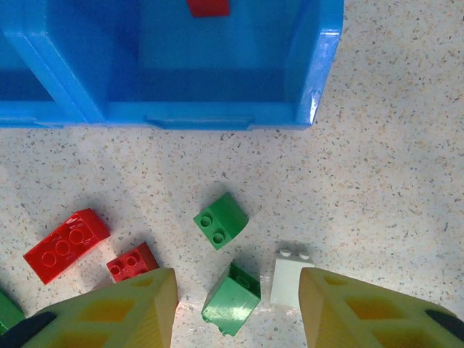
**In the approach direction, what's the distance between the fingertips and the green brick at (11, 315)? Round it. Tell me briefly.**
Estimated 10 cm.

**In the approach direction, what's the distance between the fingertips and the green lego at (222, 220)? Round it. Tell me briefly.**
Estimated 11 cm.

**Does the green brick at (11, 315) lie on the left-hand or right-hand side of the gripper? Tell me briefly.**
Looks like left.

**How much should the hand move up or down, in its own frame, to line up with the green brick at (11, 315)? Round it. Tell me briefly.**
Go 15 cm down.

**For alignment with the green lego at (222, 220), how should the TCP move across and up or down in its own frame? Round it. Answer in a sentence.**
It's 1 cm to the left and 6 cm down in the gripper's frame.

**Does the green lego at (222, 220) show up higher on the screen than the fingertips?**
Yes.

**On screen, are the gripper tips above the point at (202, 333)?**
Yes.

